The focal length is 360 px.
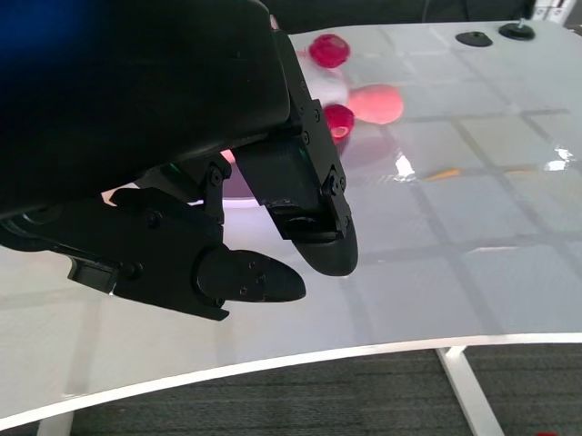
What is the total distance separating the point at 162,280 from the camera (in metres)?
0.092

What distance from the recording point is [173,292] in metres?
0.095

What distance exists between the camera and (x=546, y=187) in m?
0.343

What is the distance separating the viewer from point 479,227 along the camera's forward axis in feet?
0.999

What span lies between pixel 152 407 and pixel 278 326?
33.19 inches

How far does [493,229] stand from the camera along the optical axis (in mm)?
303

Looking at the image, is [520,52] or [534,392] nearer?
[520,52]

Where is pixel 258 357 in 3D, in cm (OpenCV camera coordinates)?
(-2.3, 8.7, 22.3)

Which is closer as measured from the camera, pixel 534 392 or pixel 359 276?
pixel 359 276

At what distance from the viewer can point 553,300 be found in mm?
257

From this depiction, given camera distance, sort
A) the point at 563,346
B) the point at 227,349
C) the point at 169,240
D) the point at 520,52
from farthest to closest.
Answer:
the point at 563,346
the point at 520,52
the point at 227,349
the point at 169,240

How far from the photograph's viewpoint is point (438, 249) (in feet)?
0.940

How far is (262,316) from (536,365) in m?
1.092

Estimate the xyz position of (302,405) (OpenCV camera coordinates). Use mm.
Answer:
(16, 477, 909)

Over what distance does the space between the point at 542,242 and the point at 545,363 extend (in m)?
0.957

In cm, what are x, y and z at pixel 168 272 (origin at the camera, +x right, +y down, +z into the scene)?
(-3.3, 1.4, 9.4)

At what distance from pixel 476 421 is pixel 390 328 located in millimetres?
862

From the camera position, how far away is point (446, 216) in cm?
31.2

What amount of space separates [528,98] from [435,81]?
0.120 meters

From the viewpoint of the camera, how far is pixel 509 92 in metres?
0.476

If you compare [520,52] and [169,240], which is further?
[520,52]

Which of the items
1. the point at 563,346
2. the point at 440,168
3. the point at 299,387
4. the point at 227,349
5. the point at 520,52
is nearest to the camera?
the point at 227,349

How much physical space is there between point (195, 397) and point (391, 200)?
83.0cm
